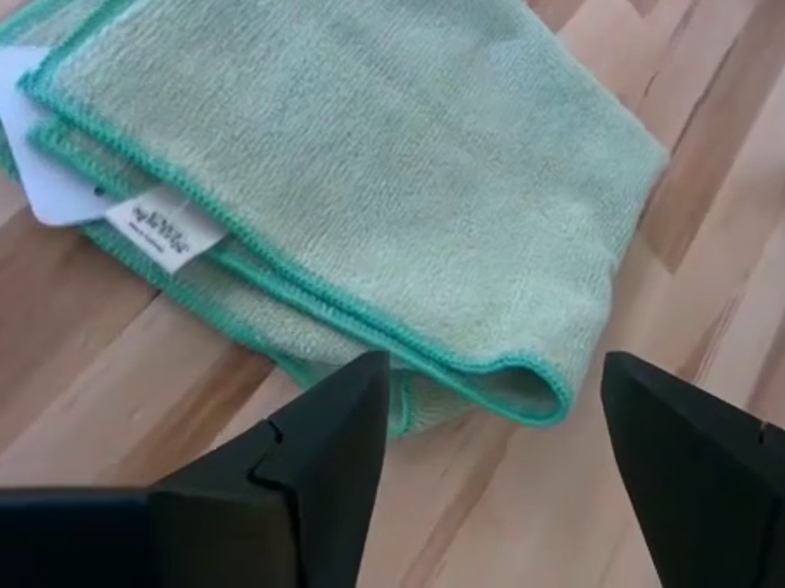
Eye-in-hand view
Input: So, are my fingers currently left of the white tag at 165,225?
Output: no
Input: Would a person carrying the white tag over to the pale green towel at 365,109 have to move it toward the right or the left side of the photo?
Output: right
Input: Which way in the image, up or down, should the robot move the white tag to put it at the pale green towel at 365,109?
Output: up
